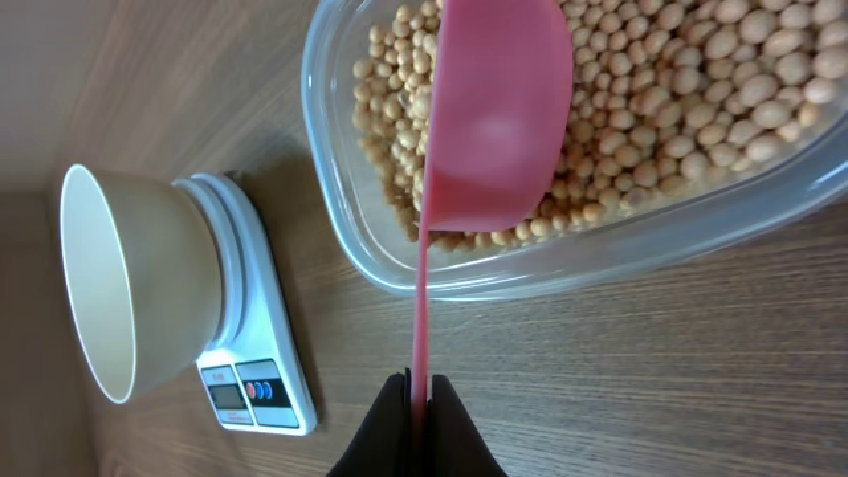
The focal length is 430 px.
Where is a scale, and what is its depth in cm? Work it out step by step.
Pixel: (248, 365)
Edges: (196, 176), (268, 432)
Apparent span = sqrt((268 - 196)**2 + (432 - 176)**2) = 266 px
Physical span ~ 21.1 cm
Depth = focal length * physical span / apparent span = 430 * 21.1 / 266 = 34.1 cm
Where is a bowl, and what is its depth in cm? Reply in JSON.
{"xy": [660, 237], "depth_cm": 9.8}
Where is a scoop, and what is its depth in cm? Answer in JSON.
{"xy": [501, 85], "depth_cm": 10.4}
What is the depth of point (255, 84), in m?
0.321
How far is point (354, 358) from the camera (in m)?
0.283
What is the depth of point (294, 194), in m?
0.305
